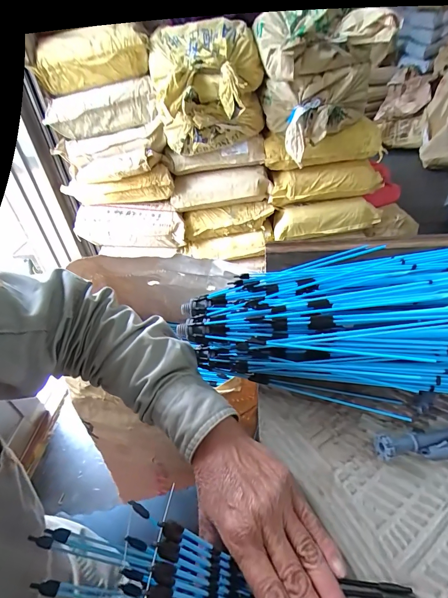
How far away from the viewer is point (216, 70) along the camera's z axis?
0.966 meters

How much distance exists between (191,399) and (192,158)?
1.079 meters

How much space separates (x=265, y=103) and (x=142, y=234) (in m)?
0.672

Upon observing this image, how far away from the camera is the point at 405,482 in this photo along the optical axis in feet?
0.873

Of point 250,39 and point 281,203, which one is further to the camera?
point 281,203

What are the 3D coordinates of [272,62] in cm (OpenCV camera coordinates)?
(14.9, -71.7, 95.7)

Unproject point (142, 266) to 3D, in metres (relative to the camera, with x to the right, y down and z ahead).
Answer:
(-0.179, -0.071, 0.691)

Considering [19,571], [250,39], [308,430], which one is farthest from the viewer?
[250,39]

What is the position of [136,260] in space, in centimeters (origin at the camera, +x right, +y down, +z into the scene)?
(-19.0, -8.3, 68.3)

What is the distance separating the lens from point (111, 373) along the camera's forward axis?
0.311 meters

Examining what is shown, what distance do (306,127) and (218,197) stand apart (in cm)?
39.6

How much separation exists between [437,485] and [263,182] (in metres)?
1.129

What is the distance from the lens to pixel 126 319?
34.0cm

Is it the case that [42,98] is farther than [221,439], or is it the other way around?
[42,98]

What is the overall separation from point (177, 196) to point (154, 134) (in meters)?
0.225

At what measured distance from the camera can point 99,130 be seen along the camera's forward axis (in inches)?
44.57

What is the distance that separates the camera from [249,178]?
1.205 metres

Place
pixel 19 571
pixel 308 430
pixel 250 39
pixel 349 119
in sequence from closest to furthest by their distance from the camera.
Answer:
pixel 19 571 < pixel 308 430 < pixel 250 39 < pixel 349 119

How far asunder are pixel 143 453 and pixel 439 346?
0.592 m

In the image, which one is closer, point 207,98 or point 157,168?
point 207,98

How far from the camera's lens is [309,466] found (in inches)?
11.12

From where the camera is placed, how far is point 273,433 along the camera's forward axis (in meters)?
0.309

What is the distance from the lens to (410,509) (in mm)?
252
